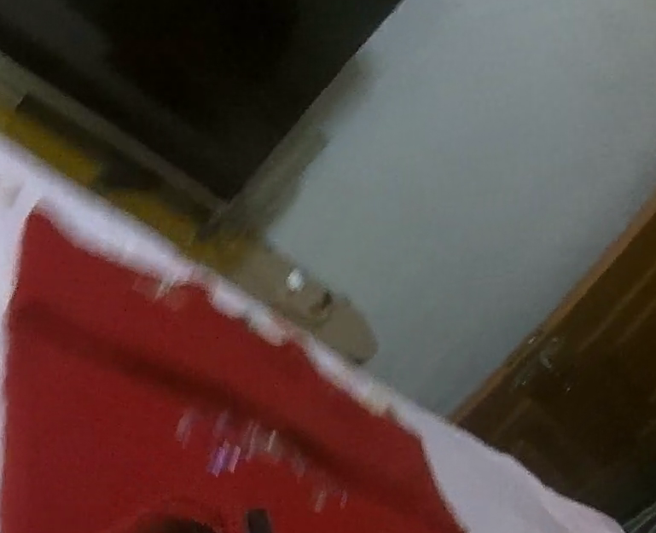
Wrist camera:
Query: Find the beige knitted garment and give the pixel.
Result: I can't tell, because I don't see any beige knitted garment.
Query: Locate the red garment with one point.
Result: (165, 396)
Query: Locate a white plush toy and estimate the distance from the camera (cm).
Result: I'd need a view that shows the white plush toy, and this one doesn't.
Query: In this picture, how far from the camera is the point at (496, 357)? In cm, please. Round it.
Result: 185 centimetres
